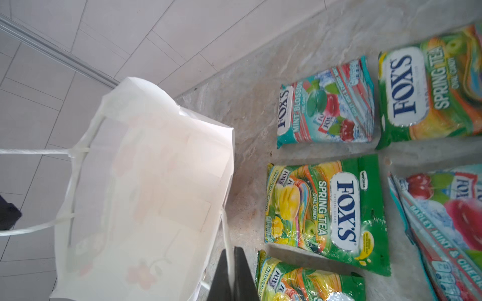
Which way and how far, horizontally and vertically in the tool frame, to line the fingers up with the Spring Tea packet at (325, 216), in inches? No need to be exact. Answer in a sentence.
Go 5 inches to the right and 3 inches down.

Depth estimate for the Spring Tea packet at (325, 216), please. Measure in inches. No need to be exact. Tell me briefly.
Approximately 9 inches.

